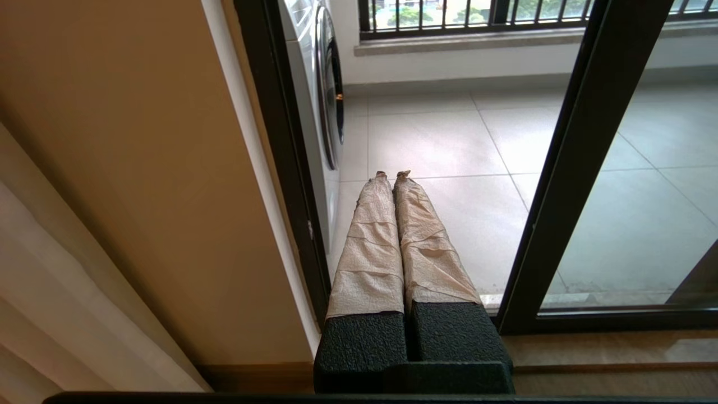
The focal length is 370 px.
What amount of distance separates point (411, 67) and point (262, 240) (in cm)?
180.7

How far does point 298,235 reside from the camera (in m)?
0.63

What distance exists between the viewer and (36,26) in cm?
31.8

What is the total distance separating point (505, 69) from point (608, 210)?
3.545 ft

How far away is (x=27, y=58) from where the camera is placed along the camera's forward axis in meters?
0.33

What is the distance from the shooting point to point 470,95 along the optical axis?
196.8cm

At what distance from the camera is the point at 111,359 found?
39.0 cm

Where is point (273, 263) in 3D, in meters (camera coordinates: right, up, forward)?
(-0.128, -0.085, 0.538)

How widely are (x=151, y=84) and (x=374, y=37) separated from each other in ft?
6.00

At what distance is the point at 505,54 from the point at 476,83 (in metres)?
0.22

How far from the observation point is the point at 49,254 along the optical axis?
0.34m

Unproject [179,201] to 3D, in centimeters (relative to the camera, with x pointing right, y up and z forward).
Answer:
(-22.1, 0.6, 44.3)

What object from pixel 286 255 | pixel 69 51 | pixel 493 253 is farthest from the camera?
pixel 493 253

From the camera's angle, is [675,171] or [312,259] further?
[675,171]

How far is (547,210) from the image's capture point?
688 mm

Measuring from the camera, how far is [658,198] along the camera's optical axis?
1355mm

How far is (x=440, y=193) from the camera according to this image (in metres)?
1.47

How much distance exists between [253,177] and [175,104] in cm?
11.7

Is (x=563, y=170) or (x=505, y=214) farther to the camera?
(x=505, y=214)

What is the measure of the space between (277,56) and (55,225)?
304mm

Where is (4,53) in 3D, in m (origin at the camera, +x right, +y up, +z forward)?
(-0.321, 0.137, 0.326)

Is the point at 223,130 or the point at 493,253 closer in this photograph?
the point at 223,130

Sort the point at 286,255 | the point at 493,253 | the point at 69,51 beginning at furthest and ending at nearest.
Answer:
the point at 493,253 → the point at 286,255 → the point at 69,51
